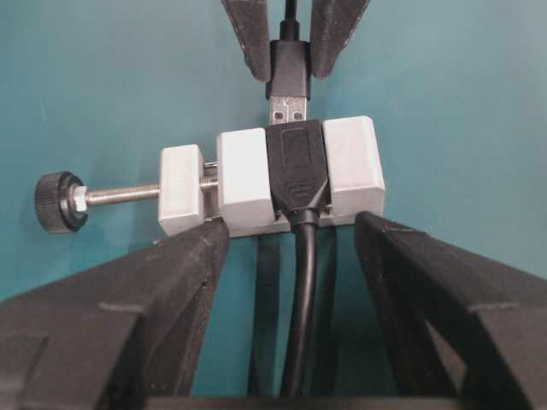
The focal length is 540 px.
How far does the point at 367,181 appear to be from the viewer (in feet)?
0.48

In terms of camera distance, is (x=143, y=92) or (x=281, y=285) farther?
(x=143, y=92)

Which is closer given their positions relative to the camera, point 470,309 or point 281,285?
point 470,309

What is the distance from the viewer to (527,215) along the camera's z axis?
0.14m

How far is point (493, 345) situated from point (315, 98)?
109mm

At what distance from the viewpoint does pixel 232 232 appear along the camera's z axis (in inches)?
6.30

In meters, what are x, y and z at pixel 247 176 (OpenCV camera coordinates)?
(-0.005, -0.007, 0.152)

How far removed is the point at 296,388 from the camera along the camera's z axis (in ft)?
0.43

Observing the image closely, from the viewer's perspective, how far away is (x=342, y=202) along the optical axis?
150 millimetres

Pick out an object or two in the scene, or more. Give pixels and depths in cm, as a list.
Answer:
- female connector (295, 166): 15.1 cm

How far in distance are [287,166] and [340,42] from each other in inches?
1.47

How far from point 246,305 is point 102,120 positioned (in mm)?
78

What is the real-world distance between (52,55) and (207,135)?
0.07 m

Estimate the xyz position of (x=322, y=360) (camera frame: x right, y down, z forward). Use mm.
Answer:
(14, 38, 132)

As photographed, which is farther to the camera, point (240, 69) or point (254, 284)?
point (240, 69)

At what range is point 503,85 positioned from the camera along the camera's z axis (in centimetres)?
16.0

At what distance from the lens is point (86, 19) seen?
0.19 meters

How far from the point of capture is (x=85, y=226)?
15.8cm
